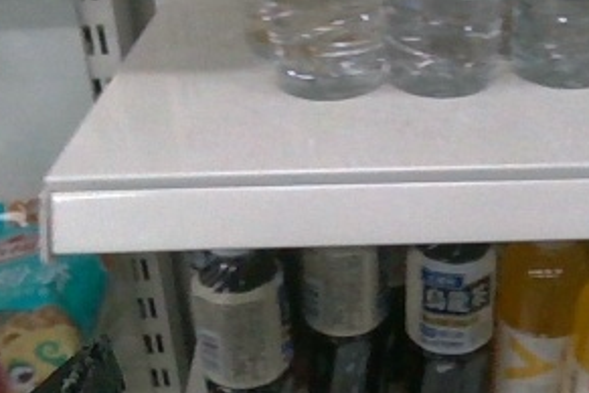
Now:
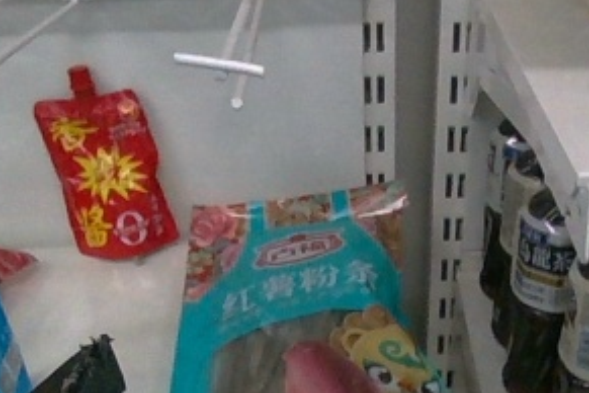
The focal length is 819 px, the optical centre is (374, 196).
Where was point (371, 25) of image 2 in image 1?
[91, 28]
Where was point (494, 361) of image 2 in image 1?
hidden
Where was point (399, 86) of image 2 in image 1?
hidden
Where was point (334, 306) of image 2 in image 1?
[7, 307]
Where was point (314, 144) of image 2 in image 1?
[53, 146]
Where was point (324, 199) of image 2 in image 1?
hidden
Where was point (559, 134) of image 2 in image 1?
[76, 138]
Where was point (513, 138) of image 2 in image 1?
hidden
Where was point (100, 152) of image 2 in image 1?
out of view
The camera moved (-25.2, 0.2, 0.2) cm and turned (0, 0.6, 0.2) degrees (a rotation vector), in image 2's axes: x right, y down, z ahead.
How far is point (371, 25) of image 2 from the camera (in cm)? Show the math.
Same point in image 1: (91, 28)
Lens distortion: small
Without the rotation = (91, 28) rotated by (0, -0.6, -0.2) degrees = (81, 28)
Disparity in x = 81 - 371 = -290 px
Pixels from centre = 81 - 374 = -293 px
Depth = (focal length * move right - pixels from centre * move ahead) / disparity = (819 * (-25.2) - (-293) * 0.2) / (-290) = (-20638.8 - (-58.6)) / (-290) = -20580.2 / (-290) = 71.0 cm
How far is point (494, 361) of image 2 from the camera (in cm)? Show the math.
Same point in image 1: hidden, so can't triangulate
Depth by eye: about 70.9 cm
